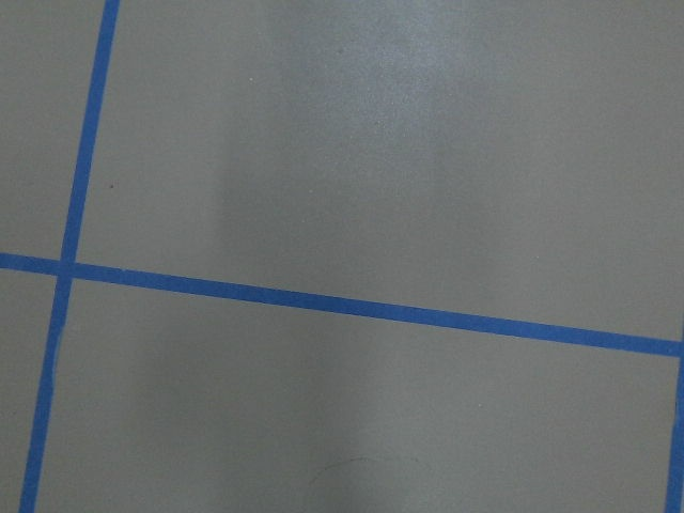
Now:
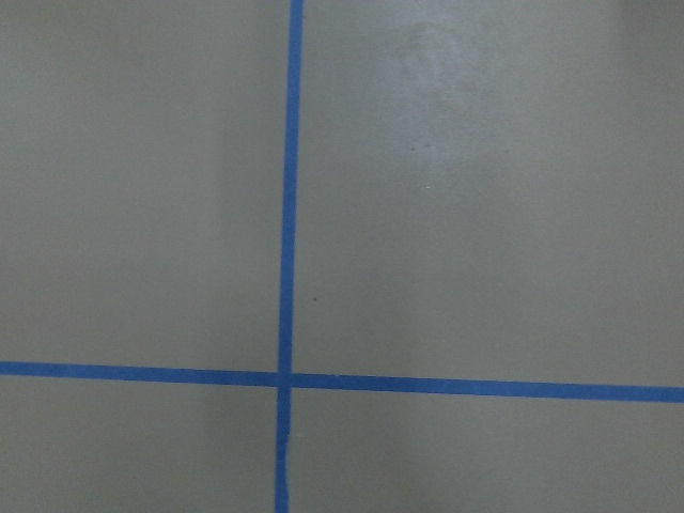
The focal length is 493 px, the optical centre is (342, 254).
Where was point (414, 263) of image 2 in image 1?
[223, 161]
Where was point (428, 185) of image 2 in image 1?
[250, 80]
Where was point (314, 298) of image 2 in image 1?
[111, 186]
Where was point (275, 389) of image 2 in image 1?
[54, 278]
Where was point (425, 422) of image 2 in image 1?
[210, 329]
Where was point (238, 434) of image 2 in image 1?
[8, 321]
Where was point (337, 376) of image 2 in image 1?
[123, 271]
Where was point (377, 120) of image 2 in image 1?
out of view
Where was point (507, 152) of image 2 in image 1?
[338, 57]
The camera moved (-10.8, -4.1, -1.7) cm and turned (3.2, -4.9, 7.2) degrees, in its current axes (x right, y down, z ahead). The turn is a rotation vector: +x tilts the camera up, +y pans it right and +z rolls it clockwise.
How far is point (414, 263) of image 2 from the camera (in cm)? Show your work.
In image 1: (223, 161)
Lens distortion: small
Corrected for the turn = (223, 161) rotated by (-3.2, 4.9, -7.2) degrees = (259, 203)
Parallax in x = 259 − 414 = -155 px
Pixels from centre = 259 − 342 = -83 px
Depth = (focal length × move right − pixels from centre × move ahead) / parallax = (493 × (-10.8) − (-83) × (-1.7)) / (-155) = (-5324.4 − 141.1) / (-155) = -5465.5 / (-155) = 35.3 cm
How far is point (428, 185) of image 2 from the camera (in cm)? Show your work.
In image 1: (250, 80)
Lens distortion: small
Corrected for the turn = (250, 80) rotated by (-3.2, 4.9, -7.2) degrees = (276, 122)
Parallax in x = 276 − 428 = -152 px
Pixels from centre = 276 − 342 = -66 px
Depth = (focal length × move right − pixels from centre × move ahead) / parallax = (493 × (-10.8) − (-66) × (-1.7)) / (-152) = (-5324.4 − 112.2) / (-152) = -5436.6 / (-152) = 35.8 cm
